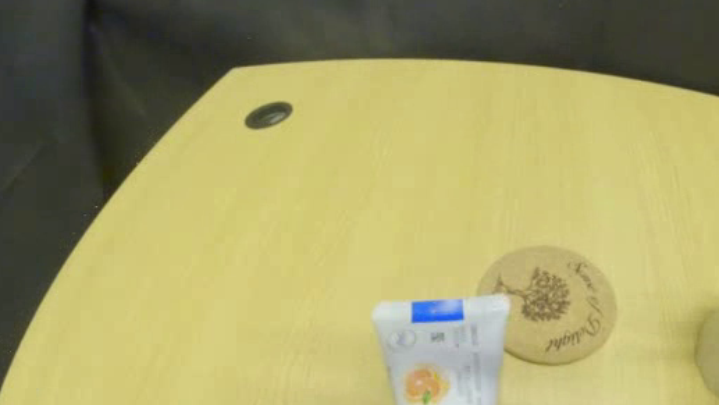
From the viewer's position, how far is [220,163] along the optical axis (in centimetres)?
55.6

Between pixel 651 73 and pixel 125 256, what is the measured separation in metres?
0.789

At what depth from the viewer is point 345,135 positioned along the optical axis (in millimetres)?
547

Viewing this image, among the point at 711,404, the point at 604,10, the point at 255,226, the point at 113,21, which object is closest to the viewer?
the point at 711,404

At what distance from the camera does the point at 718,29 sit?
1.514 ft

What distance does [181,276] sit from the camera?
0.417 meters

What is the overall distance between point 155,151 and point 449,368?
63.4 cm

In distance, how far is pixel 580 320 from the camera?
300 mm

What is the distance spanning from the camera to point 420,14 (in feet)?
2.190

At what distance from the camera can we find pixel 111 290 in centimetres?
42.5

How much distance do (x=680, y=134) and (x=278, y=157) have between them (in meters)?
0.506

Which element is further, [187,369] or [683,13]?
[683,13]

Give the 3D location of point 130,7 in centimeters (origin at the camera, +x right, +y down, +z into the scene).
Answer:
(-52.8, -51.2, 81.5)

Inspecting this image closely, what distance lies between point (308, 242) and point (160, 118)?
0.846 metres

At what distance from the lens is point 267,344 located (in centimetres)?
33.9

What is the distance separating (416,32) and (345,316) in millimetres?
559

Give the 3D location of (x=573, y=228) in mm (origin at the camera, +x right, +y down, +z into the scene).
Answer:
(197, 23, 377)

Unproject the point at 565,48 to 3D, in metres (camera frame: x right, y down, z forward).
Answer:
(0.306, -0.291, 0.613)

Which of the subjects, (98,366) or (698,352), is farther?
(98,366)

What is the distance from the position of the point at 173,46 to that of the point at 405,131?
65.7 cm

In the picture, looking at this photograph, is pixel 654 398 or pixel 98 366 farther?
pixel 98 366

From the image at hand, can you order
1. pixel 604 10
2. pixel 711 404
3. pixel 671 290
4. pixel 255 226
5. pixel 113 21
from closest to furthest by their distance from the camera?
pixel 711 404 → pixel 671 290 → pixel 255 226 → pixel 604 10 → pixel 113 21

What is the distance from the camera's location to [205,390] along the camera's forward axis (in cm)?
31.4
